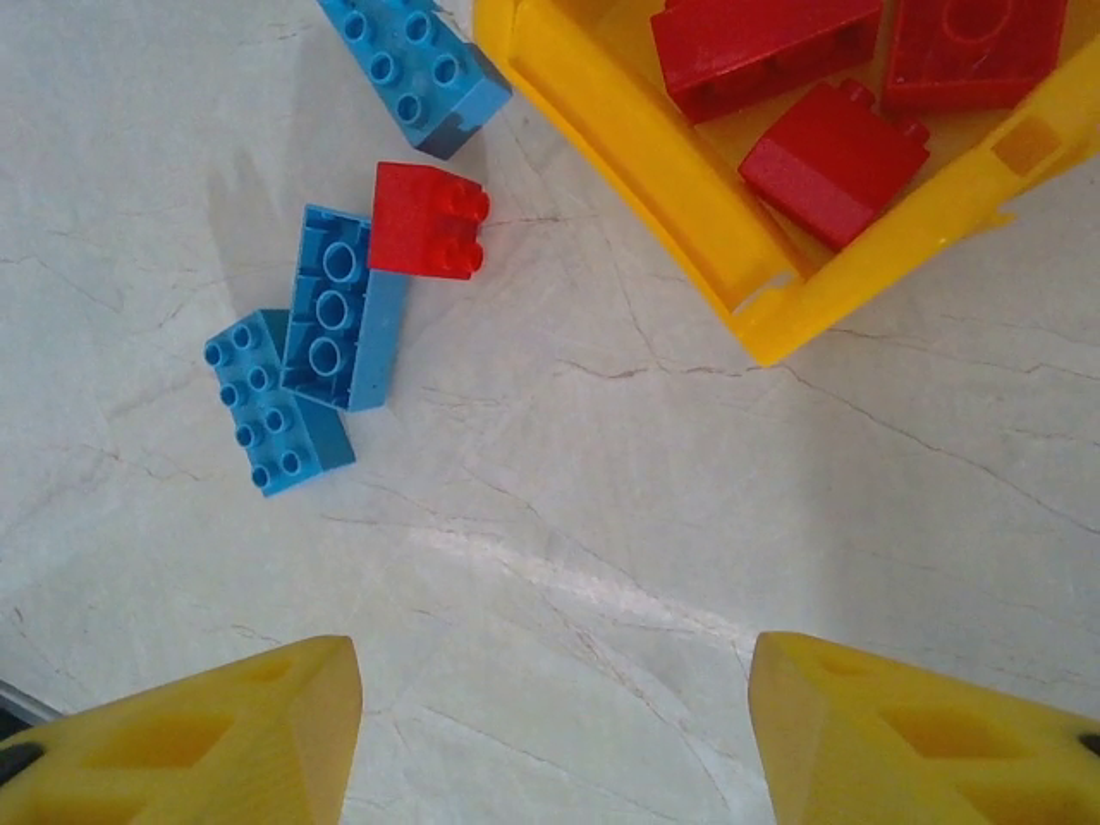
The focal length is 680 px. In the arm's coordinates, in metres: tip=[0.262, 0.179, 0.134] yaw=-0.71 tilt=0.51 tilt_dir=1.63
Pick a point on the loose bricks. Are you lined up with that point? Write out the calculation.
Loose bricks: at (327, 344)
Spot straight below the gripper: (697, 491)
Error right in the image: about -0.122 m
Error up in the image: about 0.047 m
Image right, in the arm's axes = (cos(yaw), sin(yaw)) = (cos(-0.71), sin(-0.71)) = (0.758, -0.652)
Image up, in the arm's axes = (-sin(yaw), cos(yaw)) = (0.652, 0.758)
Move = error right * image right + error up * image up = -0.122 * (0.758, -0.652) + 0.047 * (0.652, 0.758) = (-0.062, 0.115) m
New position = tip + move = (0.262, 0.179) + (-0.062, 0.115) = (0.200, 0.294) m
Distance to move = sqrt((-0.062)^2 + 0.115^2) = 0.131 m
Lined up (within 0.02 m)? 0.131 >= 0.02, so no
